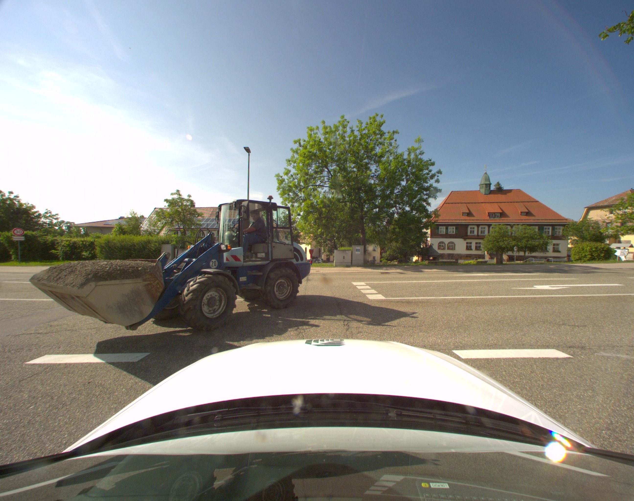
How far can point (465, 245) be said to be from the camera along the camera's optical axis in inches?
2180

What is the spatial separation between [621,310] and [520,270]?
9.71m

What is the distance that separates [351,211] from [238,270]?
11.7 meters

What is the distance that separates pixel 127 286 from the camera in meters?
3.30

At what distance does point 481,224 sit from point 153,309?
64689mm

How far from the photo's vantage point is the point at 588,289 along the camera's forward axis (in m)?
8.30

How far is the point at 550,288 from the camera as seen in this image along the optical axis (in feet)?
29.1

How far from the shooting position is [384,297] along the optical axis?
23.3ft

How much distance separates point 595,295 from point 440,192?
12.7 m

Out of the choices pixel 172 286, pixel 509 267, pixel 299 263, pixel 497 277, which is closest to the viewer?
pixel 172 286

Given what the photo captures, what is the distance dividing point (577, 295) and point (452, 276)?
464cm

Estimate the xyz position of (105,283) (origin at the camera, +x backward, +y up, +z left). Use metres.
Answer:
(-3.08, -0.44, 2.81)

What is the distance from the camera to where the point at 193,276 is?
4.68 metres

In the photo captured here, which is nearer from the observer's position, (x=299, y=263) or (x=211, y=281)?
(x=211, y=281)

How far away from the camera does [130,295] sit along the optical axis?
3.32 meters

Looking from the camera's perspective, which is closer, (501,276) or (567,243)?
(501,276)

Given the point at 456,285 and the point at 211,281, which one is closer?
the point at 211,281

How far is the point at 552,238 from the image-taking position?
50993mm

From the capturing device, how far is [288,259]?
6.29 meters

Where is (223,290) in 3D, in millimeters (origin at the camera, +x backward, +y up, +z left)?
(-4819, -836, 1993)

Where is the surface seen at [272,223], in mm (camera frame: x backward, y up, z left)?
(-6080, 635, 1253)

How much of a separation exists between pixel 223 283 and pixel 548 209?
236ft

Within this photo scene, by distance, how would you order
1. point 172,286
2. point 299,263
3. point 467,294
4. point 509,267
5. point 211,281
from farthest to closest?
point 509,267, point 467,294, point 299,263, point 211,281, point 172,286
